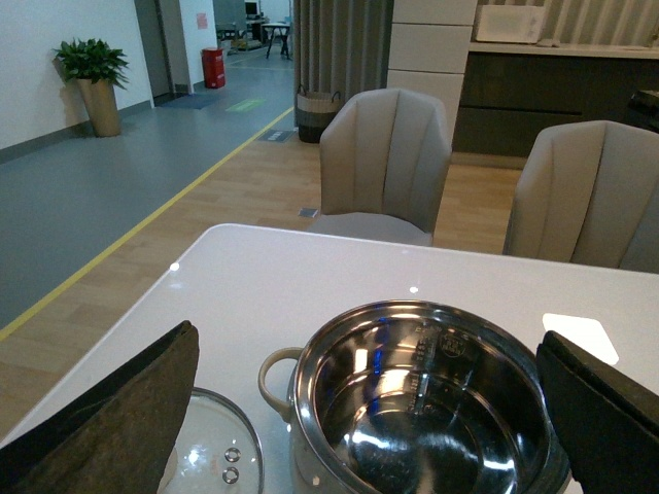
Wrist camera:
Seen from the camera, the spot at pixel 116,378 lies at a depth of 0.076 metres.
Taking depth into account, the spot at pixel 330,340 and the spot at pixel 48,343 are 1.617 metres apart.
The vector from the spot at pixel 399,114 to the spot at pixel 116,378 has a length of 1.313 metres.
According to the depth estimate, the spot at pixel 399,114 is 1.280 metres from the camera.
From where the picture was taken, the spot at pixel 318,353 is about 0.395 metres away.
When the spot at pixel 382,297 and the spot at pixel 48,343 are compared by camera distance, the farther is the spot at pixel 48,343.
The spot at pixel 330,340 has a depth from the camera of 0.411 metres.
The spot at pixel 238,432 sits 0.461 metres from the camera.
